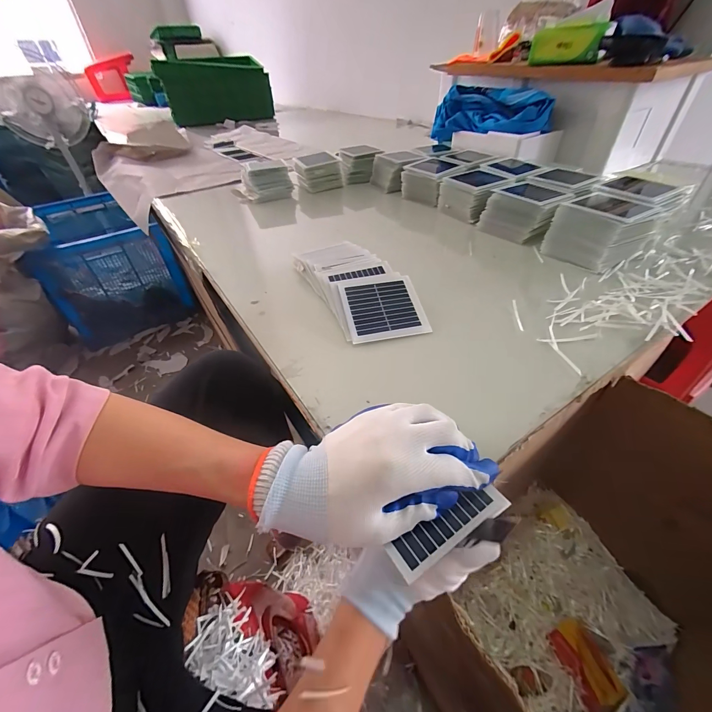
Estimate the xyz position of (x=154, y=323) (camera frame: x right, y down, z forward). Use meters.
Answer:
(-1.044, -0.167, 1.705)

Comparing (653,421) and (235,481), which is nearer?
(235,481)

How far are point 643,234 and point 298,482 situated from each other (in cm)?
55.9

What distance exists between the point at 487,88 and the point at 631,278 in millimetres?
650

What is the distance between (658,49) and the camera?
610 millimetres

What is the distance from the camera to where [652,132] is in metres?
0.795

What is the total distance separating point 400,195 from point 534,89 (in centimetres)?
37.0

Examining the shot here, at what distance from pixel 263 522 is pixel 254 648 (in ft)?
1.028

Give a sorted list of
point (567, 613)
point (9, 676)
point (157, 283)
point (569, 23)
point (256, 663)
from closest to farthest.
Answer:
point (9, 676) → point (256, 663) → point (569, 23) → point (567, 613) → point (157, 283)

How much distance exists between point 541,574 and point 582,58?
1.159m

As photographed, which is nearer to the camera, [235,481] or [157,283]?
[235,481]

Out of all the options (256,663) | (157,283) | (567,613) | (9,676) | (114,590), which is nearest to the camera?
(9,676)

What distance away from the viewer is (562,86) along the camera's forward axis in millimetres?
735

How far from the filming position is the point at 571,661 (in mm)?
691

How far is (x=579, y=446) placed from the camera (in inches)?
31.21

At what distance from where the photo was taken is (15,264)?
4.317ft

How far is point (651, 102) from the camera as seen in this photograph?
712 millimetres

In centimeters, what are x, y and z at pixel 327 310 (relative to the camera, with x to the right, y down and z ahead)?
(-3.9, -6.2, 44.4)

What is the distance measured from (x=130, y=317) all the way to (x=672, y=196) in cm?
198.5

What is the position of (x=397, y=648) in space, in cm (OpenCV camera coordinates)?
(8.6, 60.7, 68.2)

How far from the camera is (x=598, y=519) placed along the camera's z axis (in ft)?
2.740

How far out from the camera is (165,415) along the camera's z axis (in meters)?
0.275

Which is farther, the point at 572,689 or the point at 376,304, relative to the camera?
the point at 572,689
